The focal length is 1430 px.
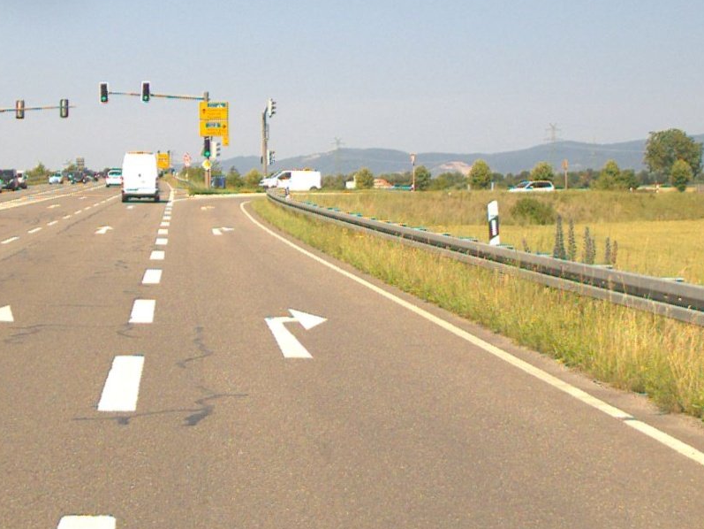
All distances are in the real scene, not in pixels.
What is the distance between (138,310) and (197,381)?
6.04 m

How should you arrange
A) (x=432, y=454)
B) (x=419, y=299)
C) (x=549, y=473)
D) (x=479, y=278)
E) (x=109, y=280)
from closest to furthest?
1. (x=549, y=473)
2. (x=432, y=454)
3. (x=479, y=278)
4. (x=419, y=299)
5. (x=109, y=280)

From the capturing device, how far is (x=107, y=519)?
6628mm

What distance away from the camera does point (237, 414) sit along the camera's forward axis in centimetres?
955

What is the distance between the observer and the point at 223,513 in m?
6.68

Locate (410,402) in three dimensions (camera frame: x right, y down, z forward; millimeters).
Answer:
(407, 922, 10208)

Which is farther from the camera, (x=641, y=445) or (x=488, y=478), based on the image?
(x=641, y=445)

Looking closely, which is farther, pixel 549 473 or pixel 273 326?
pixel 273 326

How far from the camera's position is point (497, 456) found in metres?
8.34

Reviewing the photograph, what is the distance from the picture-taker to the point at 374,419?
952 centimetres

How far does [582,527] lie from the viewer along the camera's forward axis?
6.64m

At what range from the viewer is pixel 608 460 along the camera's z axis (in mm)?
8184

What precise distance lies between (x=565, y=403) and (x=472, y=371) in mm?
1860

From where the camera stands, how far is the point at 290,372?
11601 mm

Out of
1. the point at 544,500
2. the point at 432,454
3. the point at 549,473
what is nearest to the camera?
the point at 544,500

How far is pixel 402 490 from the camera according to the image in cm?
734

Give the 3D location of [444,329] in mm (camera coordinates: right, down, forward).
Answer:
(990, 657, 15410)

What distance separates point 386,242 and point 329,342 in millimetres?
12507

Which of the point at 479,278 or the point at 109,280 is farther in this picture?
the point at 109,280

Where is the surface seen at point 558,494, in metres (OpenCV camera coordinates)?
(1.03, 1.09, 7.26)

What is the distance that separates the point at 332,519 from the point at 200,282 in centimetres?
1507

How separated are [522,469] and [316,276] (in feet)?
50.5

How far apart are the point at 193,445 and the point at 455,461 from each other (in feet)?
5.20
